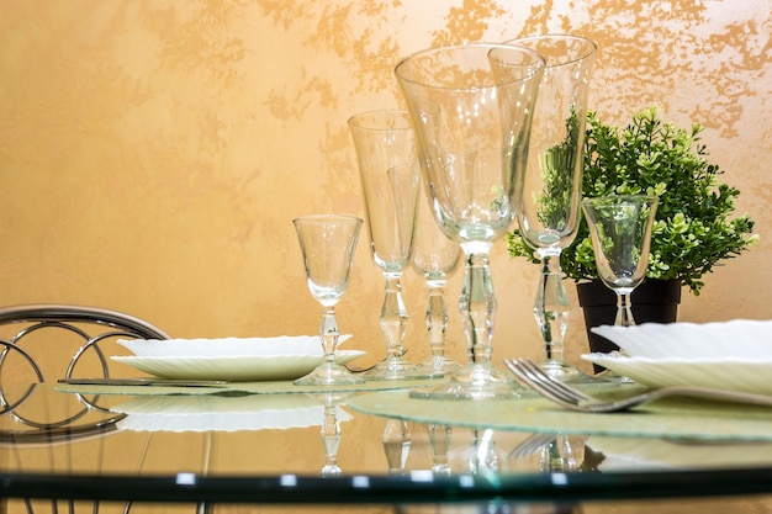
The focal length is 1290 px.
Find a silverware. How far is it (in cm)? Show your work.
Pixel: (144, 382)
Edge pixels: (59, 381), (228, 382)
Size in the image = √((228 - 59)² + (382 - 381)²) = 169 px
Real size ≈ 12.1 cm
Depth = focal length · real size / size in the image = 1290 · 12.1 / 169 = 92.4 cm
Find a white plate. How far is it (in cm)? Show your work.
Pixel: (234, 365)
Edge pixels: (111, 358), (363, 353)
Size in the image = √((363 - 111)² + (358 - 353)²) = 252 px
Real size ≈ 18.0 cm
Depth = focal length · real size / size in the image = 1290 · 18.0 / 252 = 92.1 cm
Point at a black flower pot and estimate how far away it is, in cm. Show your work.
Pixel: (643, 307)
Edge pixels: (585, 316), (680, 295)
Size in the image = √((680 - 585)² + (316 - 295)²) = 97 px
Real size ≈ 9.1 cm
Depth = focal length · real size / size in the image = 1290 · 9.1 / 97 = 121.0 cm
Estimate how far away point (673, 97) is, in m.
1.688
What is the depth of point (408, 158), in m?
0.987
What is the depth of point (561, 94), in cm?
89.7
